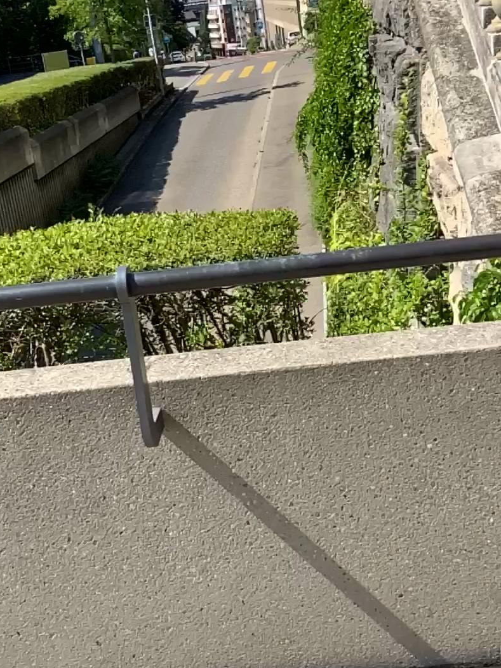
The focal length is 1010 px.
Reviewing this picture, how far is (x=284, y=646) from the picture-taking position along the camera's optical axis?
2445 mm

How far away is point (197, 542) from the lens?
2367mm

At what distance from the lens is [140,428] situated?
2.28 m

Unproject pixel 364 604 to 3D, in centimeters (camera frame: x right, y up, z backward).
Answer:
(27, -62, -240)

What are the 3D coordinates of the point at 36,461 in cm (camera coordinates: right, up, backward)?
(-48, -28, -232)

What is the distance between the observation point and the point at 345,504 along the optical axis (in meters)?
2.32

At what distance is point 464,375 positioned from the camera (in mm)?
2205

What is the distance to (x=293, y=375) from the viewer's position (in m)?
2.22

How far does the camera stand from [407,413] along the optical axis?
2.24 m

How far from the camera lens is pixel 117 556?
239cm

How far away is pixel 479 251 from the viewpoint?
75.1 inches
